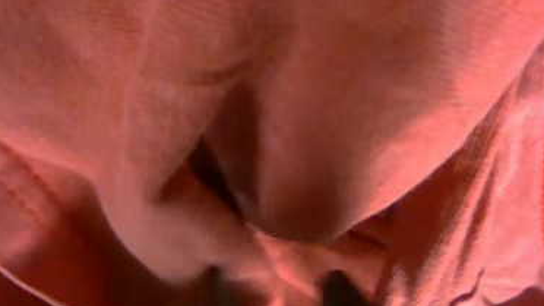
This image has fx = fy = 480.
- So how far away from us is point 486,10 in this picture in inches?
- roughly 2.8 in
- Please verify whether the lens is less than 5.3 in from point 470,6. (Y/N)
- Y
- How far does the camera sit from point 435,84 in inches?
- roughly 3.0 in
